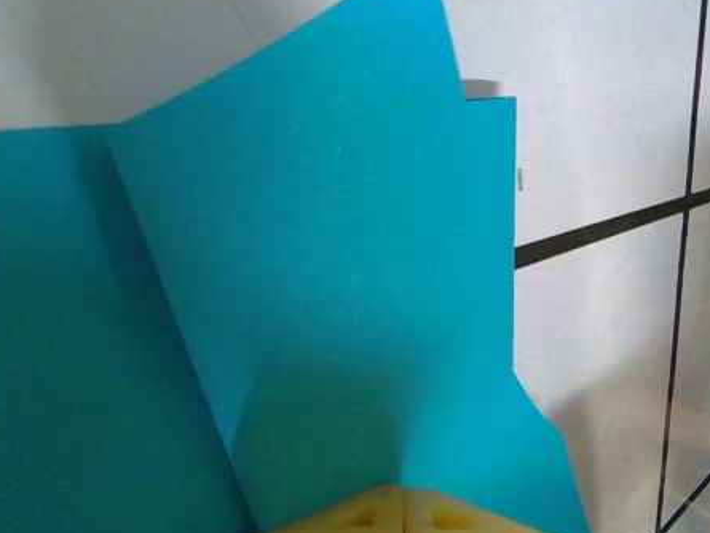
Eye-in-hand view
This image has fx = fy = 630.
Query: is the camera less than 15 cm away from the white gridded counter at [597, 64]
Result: yep
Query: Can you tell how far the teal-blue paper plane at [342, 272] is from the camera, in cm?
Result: I'd say 7.8 cm.
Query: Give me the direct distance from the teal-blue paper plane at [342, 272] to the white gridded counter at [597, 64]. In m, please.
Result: 0.072 m
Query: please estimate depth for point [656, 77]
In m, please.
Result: 0.135 m or so.
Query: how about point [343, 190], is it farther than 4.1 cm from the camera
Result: yep
